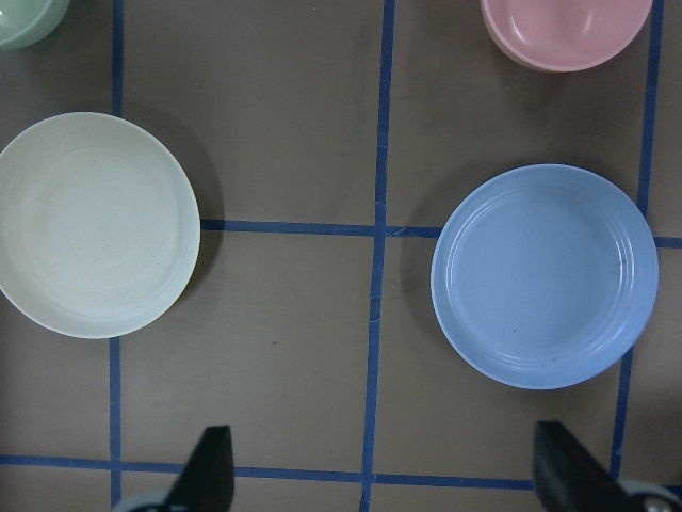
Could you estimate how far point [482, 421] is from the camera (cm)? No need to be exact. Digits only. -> 48
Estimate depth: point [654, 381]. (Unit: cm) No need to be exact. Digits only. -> 47
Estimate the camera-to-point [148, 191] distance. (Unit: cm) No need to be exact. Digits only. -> 45
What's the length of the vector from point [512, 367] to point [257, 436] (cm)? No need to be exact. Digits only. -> 25
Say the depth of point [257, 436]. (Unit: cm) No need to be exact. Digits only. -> 48
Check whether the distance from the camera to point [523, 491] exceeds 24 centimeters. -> yes
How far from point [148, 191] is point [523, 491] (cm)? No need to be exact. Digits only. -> 46
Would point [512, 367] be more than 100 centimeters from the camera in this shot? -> no
